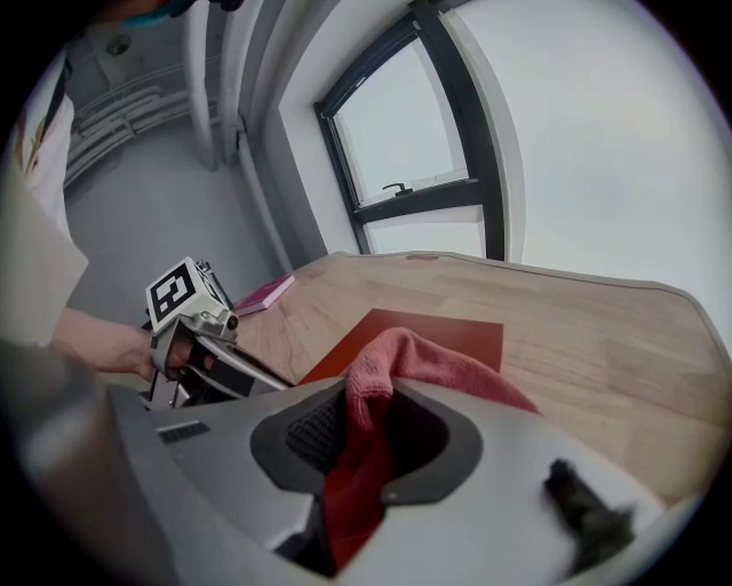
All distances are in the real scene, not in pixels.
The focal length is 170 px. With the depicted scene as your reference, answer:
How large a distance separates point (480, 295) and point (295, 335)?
342 mm

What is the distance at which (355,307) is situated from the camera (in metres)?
0.349

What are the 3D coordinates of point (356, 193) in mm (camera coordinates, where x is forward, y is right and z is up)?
(1122, -85, 696)

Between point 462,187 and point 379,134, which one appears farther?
point 379,134

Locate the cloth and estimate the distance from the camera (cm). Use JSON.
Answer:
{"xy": [378, 378], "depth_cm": 8.7}

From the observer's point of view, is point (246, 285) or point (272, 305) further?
point (246, 285)

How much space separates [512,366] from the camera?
0.136 meters

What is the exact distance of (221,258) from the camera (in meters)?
1.526

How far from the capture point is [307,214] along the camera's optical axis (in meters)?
1.122

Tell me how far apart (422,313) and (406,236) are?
86.6 cm

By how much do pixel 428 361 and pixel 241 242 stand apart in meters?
2.185

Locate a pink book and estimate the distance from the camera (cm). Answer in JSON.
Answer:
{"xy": [265, 295], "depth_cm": 54.8}

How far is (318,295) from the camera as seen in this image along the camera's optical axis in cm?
47.2

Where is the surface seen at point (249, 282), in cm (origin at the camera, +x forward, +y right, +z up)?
(176.5, -136.8, 11.8)

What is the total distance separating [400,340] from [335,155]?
1334 millimetres

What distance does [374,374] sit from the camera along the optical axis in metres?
0.089

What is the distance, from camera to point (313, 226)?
44.15 inches

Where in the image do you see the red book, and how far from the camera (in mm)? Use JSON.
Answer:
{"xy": [446, 330], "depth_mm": 170}

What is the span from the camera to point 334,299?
0.416 m

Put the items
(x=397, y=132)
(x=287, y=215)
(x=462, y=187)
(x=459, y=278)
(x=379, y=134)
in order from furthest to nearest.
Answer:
(x=287, y=215)
(x=379, y=134)
(x=397, y=132)
(x=462, y=187)
(x=459, y=278)
